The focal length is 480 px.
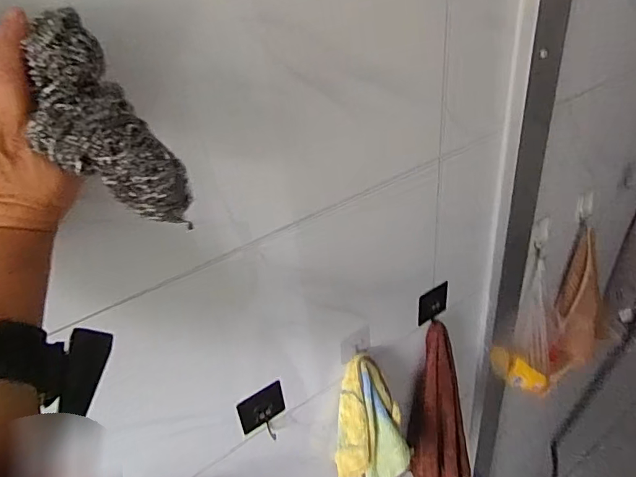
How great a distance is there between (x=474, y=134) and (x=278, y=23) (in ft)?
1.16

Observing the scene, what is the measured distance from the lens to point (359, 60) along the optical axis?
50.7 cm

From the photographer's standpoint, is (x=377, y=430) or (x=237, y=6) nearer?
(x=237, y=6)

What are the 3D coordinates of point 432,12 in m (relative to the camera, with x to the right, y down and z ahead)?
(0.129, -0.256, 0.543)

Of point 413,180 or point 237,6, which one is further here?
point 413,180

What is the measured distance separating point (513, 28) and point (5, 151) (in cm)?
60.5

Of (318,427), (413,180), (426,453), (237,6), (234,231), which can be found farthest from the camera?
(426,453)

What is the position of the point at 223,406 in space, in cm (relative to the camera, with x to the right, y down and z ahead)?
(-12.6, 22.6, 64.3)

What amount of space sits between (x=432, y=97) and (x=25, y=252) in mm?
471

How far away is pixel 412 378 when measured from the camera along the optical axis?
34.06 inches

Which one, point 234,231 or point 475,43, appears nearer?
point 234,231

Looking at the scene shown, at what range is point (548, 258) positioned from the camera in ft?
3.15

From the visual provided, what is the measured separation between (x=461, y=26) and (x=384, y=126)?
0.518 feet

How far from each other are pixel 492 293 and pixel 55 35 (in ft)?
2.59

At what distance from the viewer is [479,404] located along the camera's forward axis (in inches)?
41.15

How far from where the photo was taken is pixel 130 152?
308mm

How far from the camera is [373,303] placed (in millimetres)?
702

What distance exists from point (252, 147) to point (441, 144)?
28.3 centimetres

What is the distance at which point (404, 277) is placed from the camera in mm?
724

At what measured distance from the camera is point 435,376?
0.85 meters

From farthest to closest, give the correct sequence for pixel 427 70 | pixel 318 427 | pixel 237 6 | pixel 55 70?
pixel 318 427
pixel 427 70
pixel 237 6
pixel 55 70

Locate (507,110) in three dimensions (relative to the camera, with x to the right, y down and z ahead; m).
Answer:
(0.274, -0.185, 0.695)

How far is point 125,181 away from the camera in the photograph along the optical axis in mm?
309
